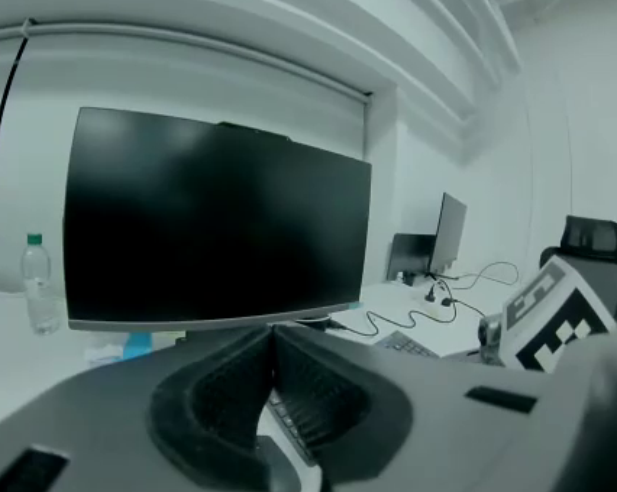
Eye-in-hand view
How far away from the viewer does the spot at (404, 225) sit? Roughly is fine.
Roughly 45 in from the viewpoint.
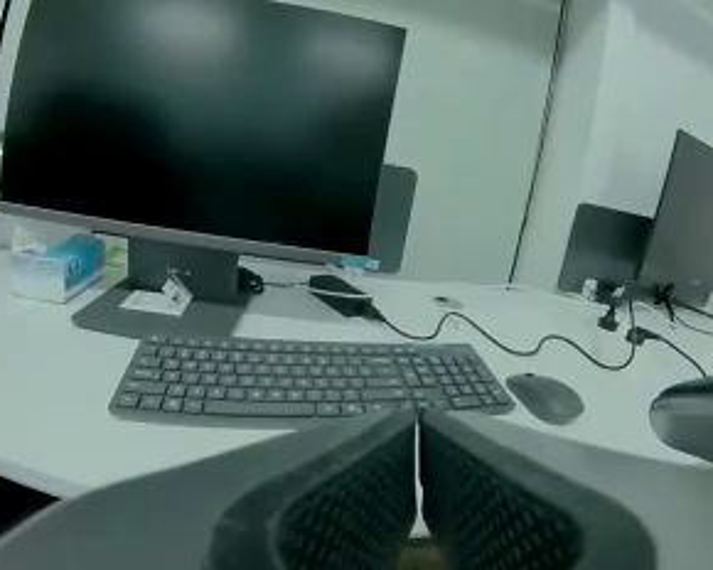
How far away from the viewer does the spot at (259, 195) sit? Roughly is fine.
Roughly 18 in from the viewpoint.
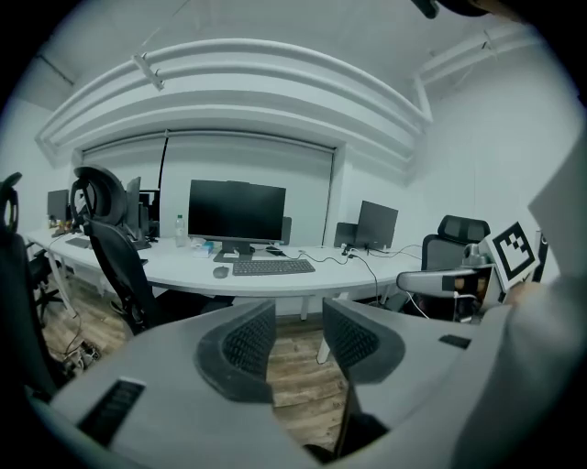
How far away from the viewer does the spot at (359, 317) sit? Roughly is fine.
Roughly 3 in from the viewpoint.
